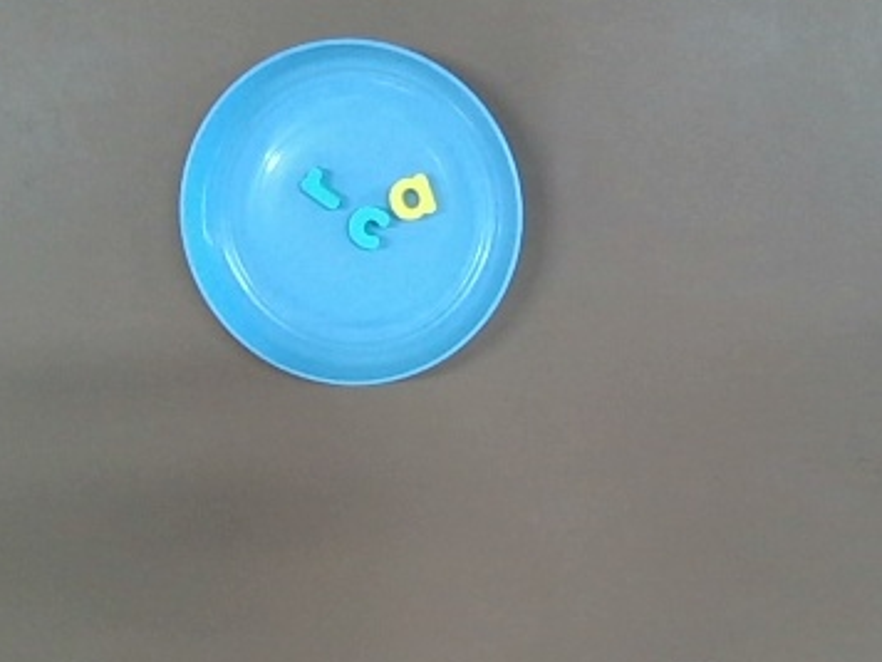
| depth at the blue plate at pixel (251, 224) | 22.5 in |
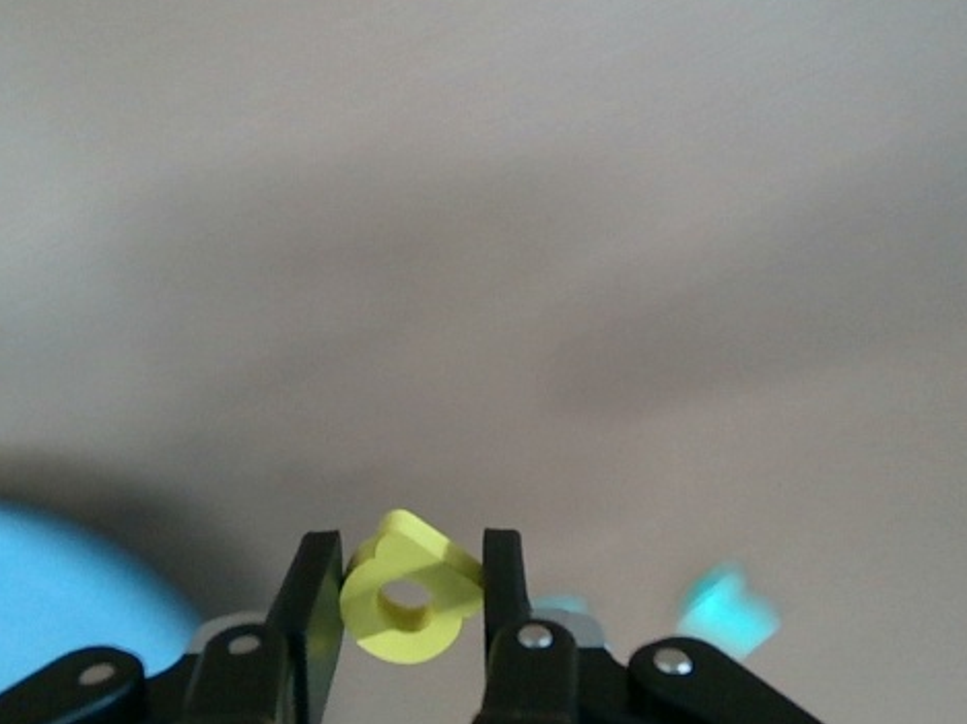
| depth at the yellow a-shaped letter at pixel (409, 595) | 6.1 in |
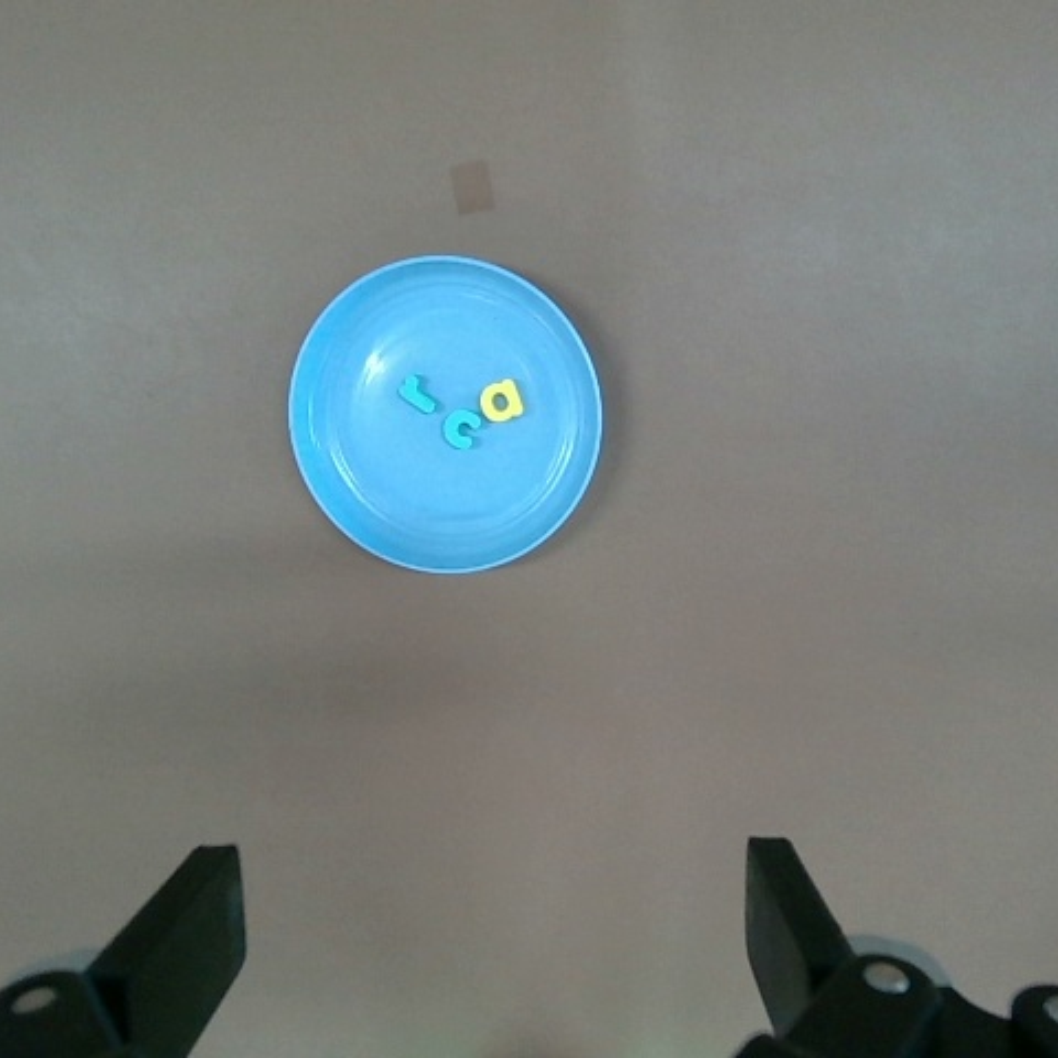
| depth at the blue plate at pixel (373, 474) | 22.1 in |
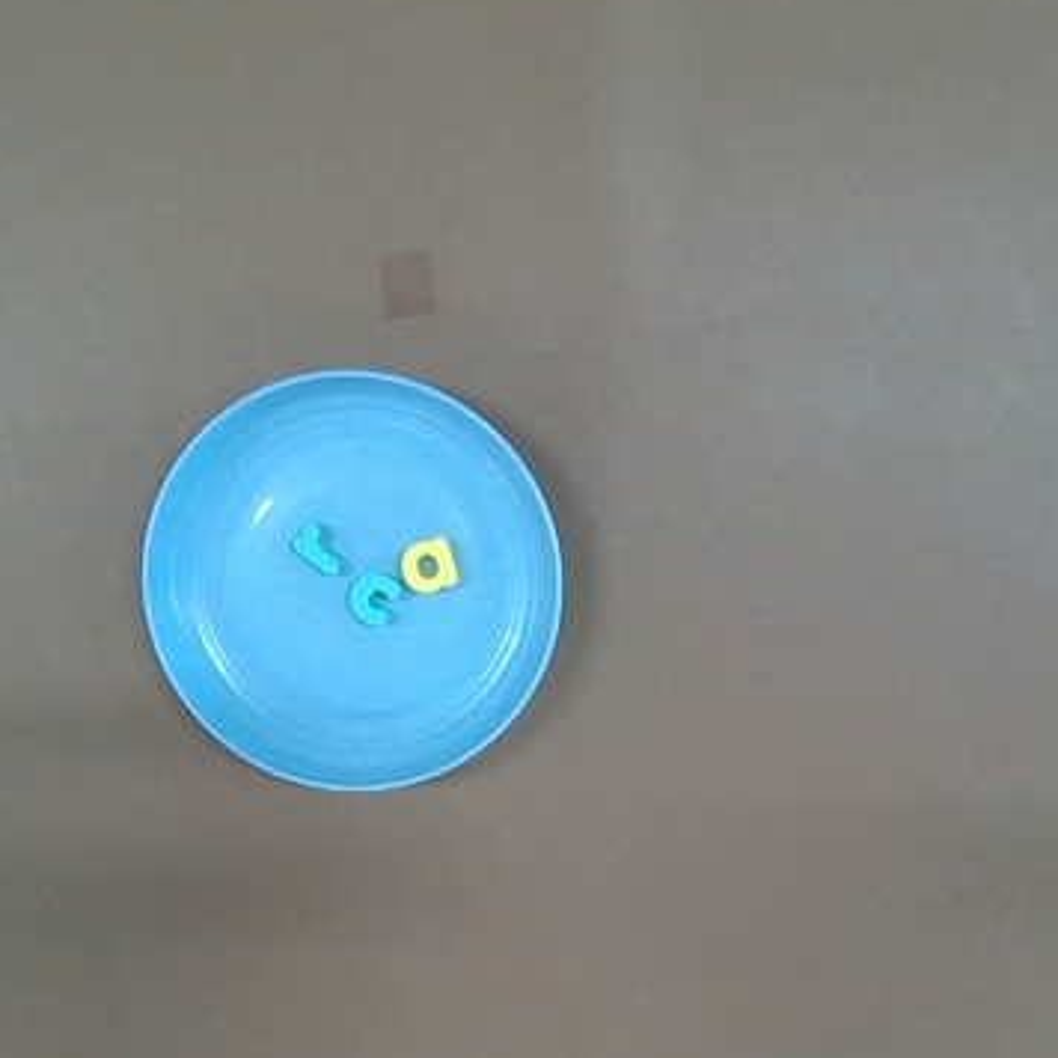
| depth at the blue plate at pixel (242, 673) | 22.2 in |
